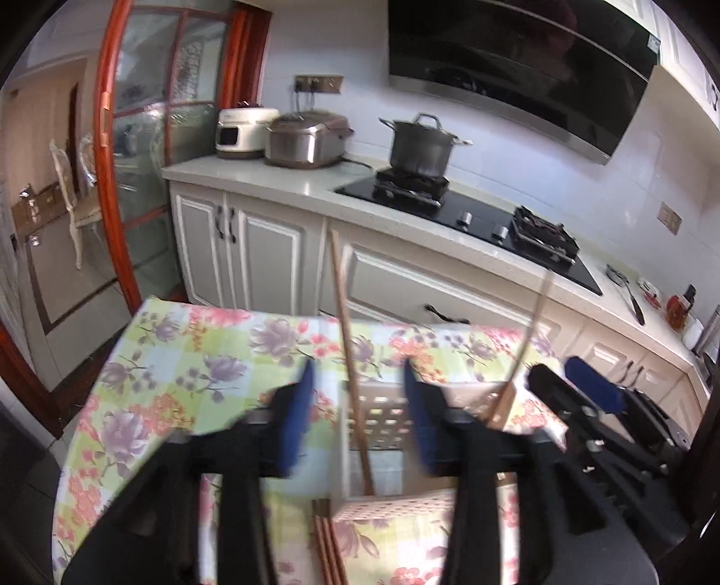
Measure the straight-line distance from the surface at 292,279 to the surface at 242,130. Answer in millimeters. Somewhere around 642 millimeters.
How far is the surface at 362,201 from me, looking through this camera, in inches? Roughly 26.8 inches.
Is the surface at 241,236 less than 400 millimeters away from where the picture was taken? no
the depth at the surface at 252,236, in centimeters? About 84.0 centimeters.
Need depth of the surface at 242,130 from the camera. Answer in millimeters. It's 877 millimeters away.
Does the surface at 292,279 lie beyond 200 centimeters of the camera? no
